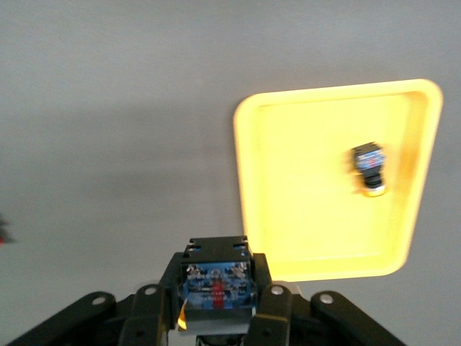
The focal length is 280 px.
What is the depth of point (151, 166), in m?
0.43
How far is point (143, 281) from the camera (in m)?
0.54
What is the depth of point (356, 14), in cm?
33.6
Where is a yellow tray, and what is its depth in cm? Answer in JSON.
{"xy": [310, 216], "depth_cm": 46.4}
